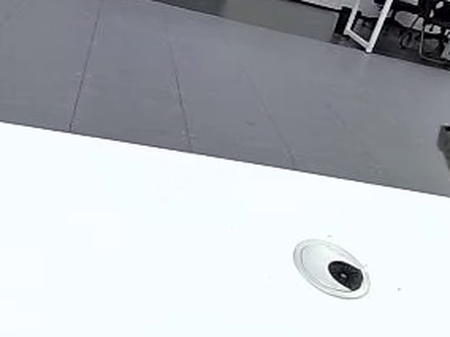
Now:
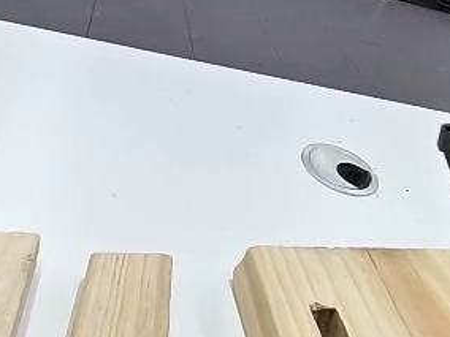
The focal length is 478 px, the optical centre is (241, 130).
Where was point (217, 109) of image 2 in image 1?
[209, 206]
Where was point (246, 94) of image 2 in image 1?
[237, 186]
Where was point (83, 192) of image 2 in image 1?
[77, 314]
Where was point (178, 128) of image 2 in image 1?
[171, 232]
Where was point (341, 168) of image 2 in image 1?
[332, 267]
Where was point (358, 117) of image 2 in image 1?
[347, 205]
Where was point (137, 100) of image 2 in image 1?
[130, 202]
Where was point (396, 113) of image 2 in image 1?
[384, 196]
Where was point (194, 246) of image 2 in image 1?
out of view
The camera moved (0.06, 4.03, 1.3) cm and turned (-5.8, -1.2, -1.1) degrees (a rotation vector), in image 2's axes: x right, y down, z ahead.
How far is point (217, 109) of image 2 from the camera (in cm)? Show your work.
In image 1: (209, 206)
Lens distortion: small
Without the rotation = (209, 206) rotated by (5.8, 1.2, 1.1) degrees = (218, 156)
Shift in y = 156 - 109 = 47 px
Pixels from centre = 156 - 130 = 26 px
Depth = (focal length * move down - pixels from centre * move ahead) / shift = (478 * 4.03 - 26 * 1.3) / 47 = (1926.34 - 33.8) / 47 = 1892.54 / 47 = 40.3 cm
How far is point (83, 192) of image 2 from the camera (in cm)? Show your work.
In image 1: (77, 314)
Lens distortion: small
Without the rotation = (77, 314) rotated by (5.8, 1.2, 1.1) degrees = (90, 256)
Shift in y = 256 - 192 = 64 px
Pixels from centre = 256 - 130 = 126 px
Depth = (focal length * move down - pixels from centre * move ahead) / shift = (478 * 4.03 - 126 * 1.3) / 64 = (1926.34 - 163.8) / 64 = 1762.54 / 64 = 27.5 cm
